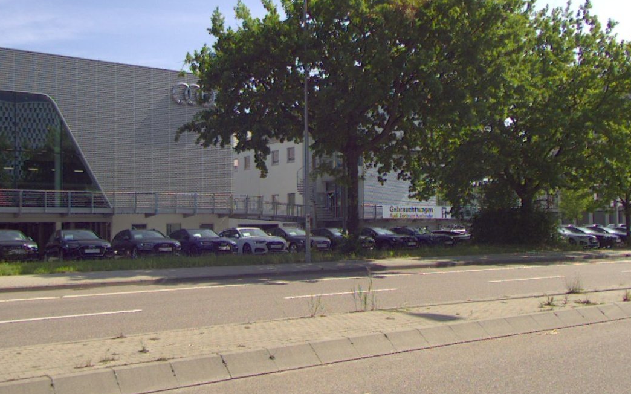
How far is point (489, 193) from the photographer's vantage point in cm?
3448

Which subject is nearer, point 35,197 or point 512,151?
point 512,151

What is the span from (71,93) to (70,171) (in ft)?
51.5

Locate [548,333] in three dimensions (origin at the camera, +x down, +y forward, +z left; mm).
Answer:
(1542, 7420, -2692)

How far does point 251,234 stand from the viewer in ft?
81.2

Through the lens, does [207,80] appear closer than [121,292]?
No

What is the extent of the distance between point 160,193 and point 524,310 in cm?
3331

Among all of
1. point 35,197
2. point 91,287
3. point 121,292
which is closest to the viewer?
point 121,292

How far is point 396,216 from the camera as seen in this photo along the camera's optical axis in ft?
171

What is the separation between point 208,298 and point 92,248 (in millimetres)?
11720

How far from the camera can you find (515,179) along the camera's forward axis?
33.2 meters

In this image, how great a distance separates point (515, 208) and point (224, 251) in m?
17.2

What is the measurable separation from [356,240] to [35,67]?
22.9 meters

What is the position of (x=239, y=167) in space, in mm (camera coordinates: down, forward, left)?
(-2881, 59683, 7792)

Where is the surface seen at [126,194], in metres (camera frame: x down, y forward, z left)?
(-0.19, 37.21, 12.22)

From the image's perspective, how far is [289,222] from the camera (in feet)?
173

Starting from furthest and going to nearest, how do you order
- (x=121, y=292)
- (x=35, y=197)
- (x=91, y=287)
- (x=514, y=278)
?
(x=35, y=197) → (x=514, y=278) → (x=91, y=287) → (x=121, y=292)

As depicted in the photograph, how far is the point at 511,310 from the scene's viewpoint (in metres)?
7.84

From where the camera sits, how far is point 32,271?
15.0m

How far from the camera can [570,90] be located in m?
28.3

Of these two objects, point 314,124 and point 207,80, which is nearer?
point 314,124

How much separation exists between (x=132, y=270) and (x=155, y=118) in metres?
24.5

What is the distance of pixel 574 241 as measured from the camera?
32004mm
